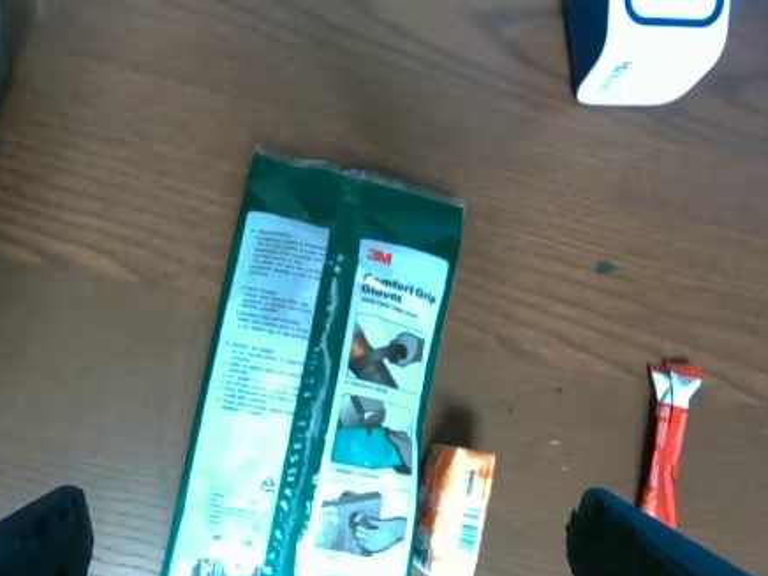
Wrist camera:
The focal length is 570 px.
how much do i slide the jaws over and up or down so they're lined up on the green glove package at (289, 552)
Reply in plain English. 2.0 cm to the left and 17.9 cm down.
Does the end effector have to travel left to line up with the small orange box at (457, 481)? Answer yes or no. No
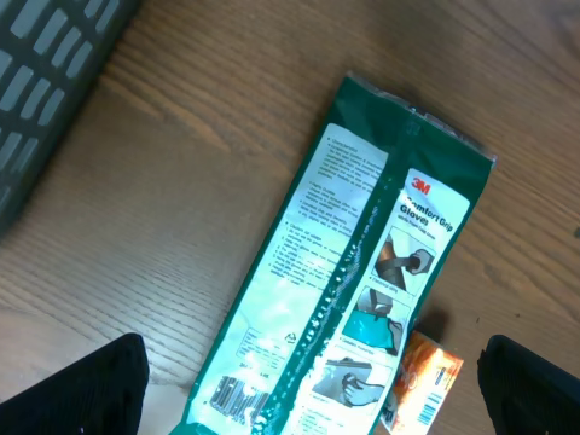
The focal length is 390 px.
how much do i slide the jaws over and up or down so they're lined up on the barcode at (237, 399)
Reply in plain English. 5.2 cm to the left and 16.8 cm down.
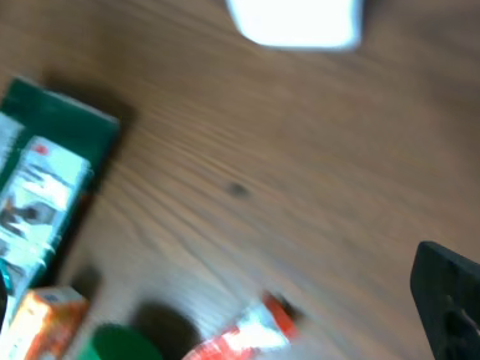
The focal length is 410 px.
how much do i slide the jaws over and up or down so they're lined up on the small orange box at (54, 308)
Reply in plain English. 11.7 cm to the left and 18.7 cm down.
